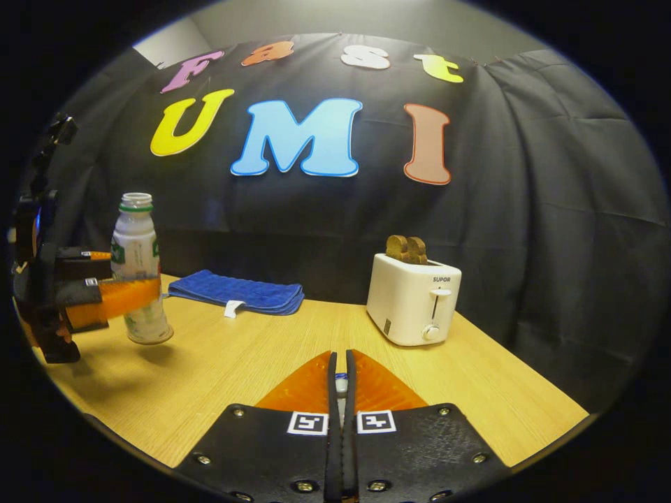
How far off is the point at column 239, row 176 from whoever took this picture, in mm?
I'd say 557 millimeters.
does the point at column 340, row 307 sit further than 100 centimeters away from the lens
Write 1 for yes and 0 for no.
0
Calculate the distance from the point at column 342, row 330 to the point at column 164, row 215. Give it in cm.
roughly 66.5 centimeters
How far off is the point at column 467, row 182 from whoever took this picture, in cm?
Maybe 56.9 centimeters.
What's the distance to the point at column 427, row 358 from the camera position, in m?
That's 0.292 meters.
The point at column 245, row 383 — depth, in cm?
Looks like 20.6 centimeters.
